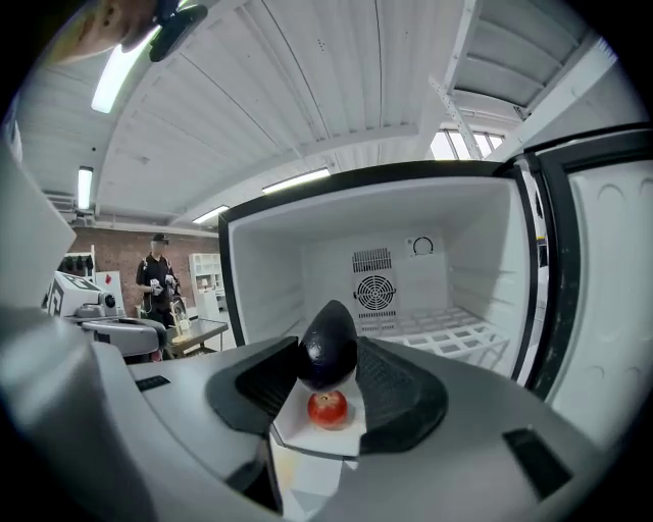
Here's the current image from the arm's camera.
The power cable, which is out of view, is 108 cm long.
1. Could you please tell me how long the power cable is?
108 cm
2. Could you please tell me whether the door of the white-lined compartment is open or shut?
It is open.
3. Tell me how far into the scene the spot at pixel <445, 138> sits, measured from the camera. Measure in centimeters. No need to be exact.
It's 287 cm away.
4. How far is the spot at pixel <375, 146> from me, looking through this camera? Measure in centimeters. No need to be exact.
Roughly 209 cm from the viewpoint.
5. Not the pixel distance, the real one: how far is the spot at pixel <308, 176> from the eggplant located at <329, 342>? Measure in centimeters. No need to be exact.
Just about 253 cm.
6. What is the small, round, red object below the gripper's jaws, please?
It looks like a tomato.
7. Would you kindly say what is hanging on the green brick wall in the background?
The brick wall is reddish-brown, not green.
8. How do the spot at pixel <293, 296> and the eggplant located at <329, 342> compare, which is closer to the camera?
The eggplant located at <329, 342> is nearer.
